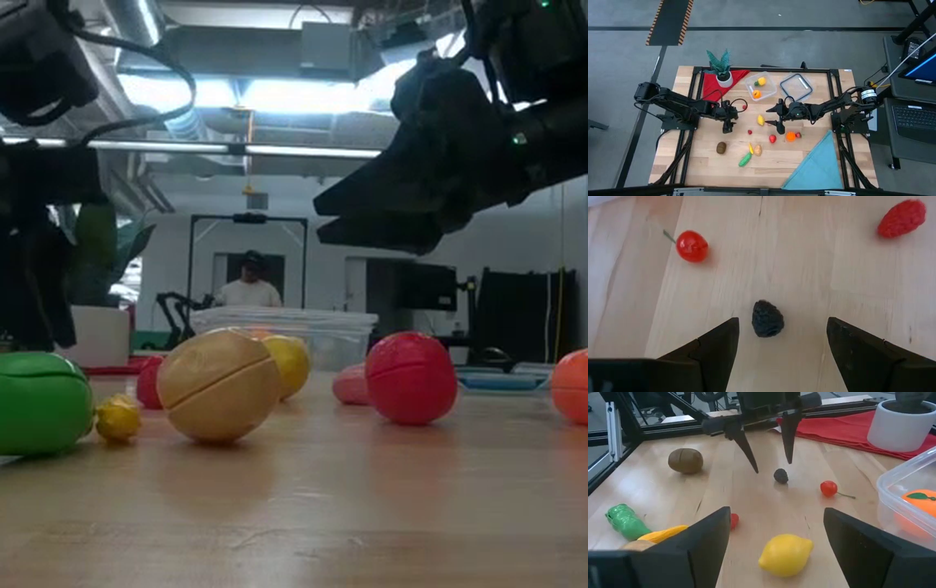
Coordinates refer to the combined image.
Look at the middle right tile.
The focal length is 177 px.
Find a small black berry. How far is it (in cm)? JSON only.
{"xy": [767, 318], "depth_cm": 12.1}
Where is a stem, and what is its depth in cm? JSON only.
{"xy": [669, 236], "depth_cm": 15.6}
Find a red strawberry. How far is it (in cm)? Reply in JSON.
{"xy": [901, 218], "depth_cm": 12.5}
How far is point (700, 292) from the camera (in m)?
0.15
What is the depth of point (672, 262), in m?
0.15
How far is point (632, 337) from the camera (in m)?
0.14
